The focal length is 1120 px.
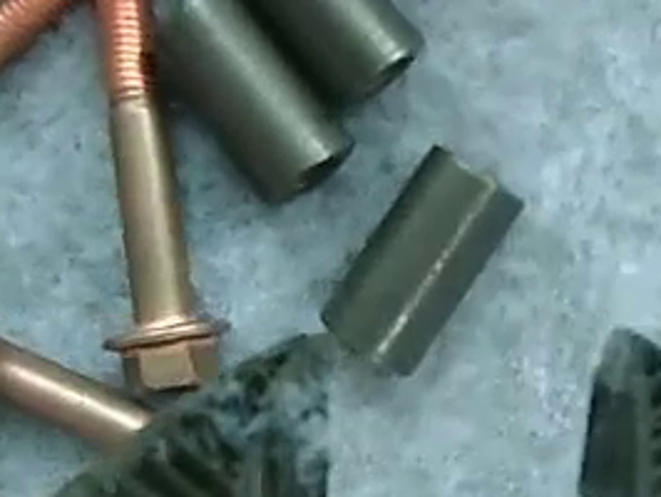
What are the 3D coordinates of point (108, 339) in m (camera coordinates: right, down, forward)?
(-0.038, 0.015, 0.196)

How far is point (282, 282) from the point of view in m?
0.191

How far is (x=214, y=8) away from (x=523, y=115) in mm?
54

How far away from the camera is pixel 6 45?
192mm

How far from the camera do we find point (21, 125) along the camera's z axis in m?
0.198

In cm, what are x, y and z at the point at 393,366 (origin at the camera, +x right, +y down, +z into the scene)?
(1.0, 1.8, 17.5)

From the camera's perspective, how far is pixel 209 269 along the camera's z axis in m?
0.193

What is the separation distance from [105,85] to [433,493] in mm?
88

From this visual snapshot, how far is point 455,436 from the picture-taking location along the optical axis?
0.188 meters

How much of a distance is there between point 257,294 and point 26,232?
42 mm

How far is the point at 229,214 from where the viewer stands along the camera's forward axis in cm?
19.3

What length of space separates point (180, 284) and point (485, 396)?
5.3cm

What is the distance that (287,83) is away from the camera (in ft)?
0.582

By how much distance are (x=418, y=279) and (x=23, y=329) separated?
7.2cm

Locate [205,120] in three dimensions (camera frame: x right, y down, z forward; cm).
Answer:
(-2.1, -2.1, 18.4)

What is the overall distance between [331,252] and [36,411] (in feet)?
0.178

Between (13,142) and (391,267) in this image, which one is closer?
(391,267)

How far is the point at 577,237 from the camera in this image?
0.184 m

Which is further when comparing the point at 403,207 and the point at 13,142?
the point at 13,142

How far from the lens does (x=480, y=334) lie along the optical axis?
0.612ft
